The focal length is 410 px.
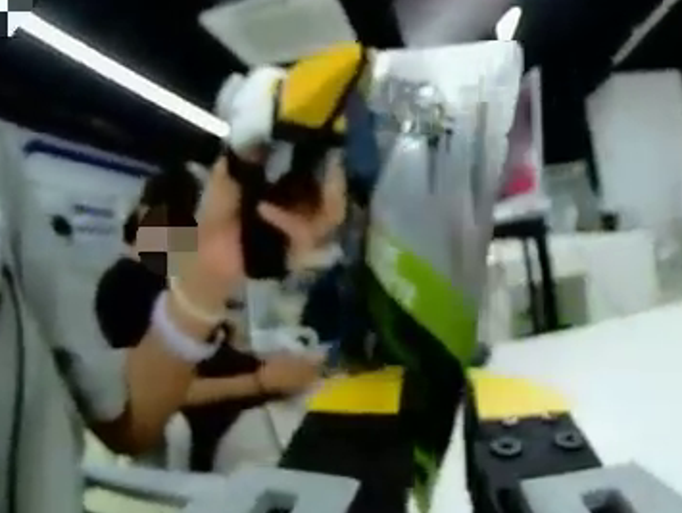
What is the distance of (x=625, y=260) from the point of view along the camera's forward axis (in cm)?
166.6

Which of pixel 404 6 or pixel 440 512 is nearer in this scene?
pixel 440 512

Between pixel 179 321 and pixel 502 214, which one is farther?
pixel 502 214

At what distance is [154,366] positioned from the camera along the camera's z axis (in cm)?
35.2

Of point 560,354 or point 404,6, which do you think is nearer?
point 560,354

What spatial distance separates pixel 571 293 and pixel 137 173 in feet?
16.891

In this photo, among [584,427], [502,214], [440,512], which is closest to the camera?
[440,512]

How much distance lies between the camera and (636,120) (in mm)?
3532

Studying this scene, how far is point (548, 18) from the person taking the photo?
3.000m

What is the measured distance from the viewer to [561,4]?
108.67 inches

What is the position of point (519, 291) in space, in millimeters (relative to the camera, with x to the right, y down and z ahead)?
(820, 179, 1777)

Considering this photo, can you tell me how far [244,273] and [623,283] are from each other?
1.992 meters

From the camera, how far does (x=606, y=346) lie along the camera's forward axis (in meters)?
0.391

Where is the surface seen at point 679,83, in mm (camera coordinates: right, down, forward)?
(3887, -1955, 3235)

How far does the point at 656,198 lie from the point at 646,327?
4.240 m

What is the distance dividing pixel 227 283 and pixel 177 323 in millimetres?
68

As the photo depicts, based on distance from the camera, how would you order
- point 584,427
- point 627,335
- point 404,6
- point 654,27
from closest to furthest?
point 584,427
point 627,335
point 404,6
point 654,27

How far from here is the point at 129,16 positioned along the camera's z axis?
242.9 cm

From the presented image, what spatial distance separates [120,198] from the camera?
466.1 centimetres

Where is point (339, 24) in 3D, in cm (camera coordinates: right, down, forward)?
(-8.7, -167.3, 265.1)

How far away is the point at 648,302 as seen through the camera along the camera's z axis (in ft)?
5.261

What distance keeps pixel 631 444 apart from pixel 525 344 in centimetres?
29.0

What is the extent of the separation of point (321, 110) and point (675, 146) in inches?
193.75
